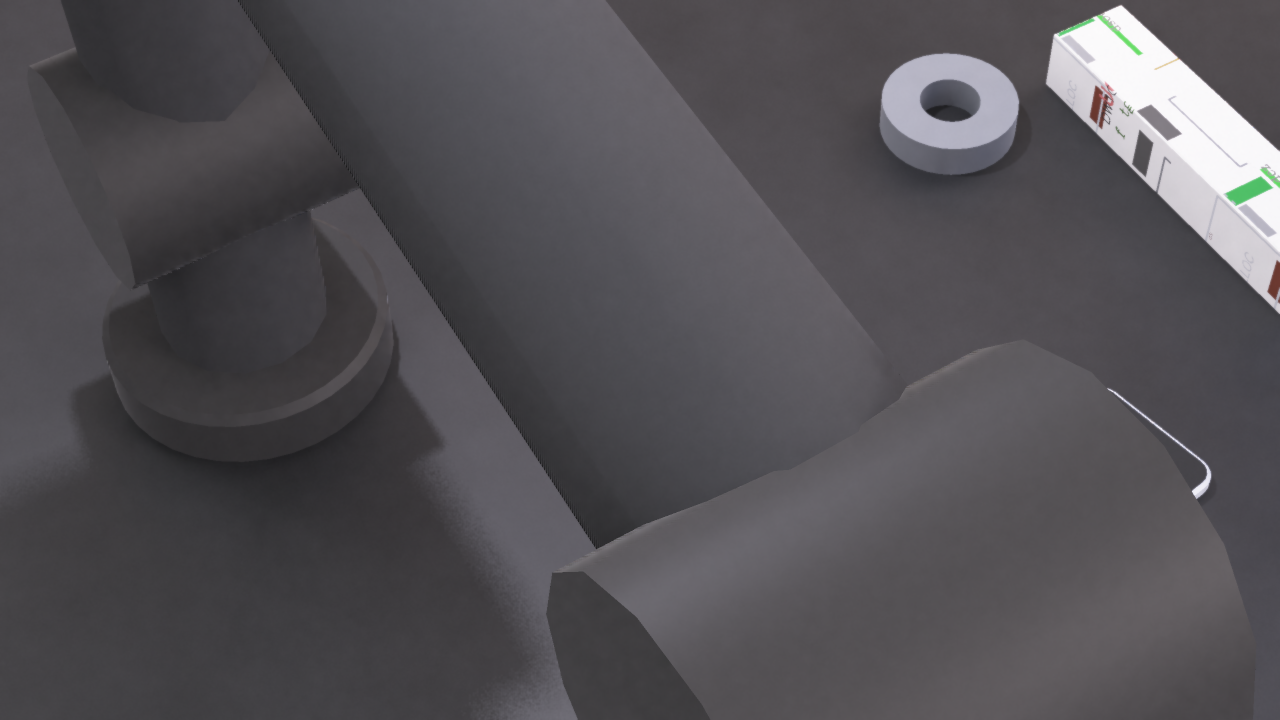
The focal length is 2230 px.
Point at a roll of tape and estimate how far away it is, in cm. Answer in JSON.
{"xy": [945, 138], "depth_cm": 115.6}
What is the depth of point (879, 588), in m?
0.437
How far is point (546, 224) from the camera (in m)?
0.511
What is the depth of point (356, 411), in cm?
106.5
